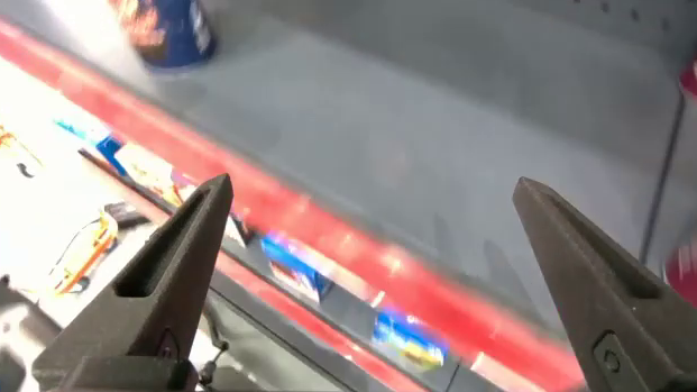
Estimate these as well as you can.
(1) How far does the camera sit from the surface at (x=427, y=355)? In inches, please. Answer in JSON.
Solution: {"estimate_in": 19.3}
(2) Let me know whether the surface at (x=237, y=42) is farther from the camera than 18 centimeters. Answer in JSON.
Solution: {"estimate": true}
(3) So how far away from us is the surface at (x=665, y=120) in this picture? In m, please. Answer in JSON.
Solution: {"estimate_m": 0.279}
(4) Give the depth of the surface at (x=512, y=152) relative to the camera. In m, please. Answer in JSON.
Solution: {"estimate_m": 0.266}
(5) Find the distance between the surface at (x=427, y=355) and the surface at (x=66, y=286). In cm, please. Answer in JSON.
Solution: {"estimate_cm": 130.6}
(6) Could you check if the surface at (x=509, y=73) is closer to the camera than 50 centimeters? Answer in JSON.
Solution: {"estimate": true}
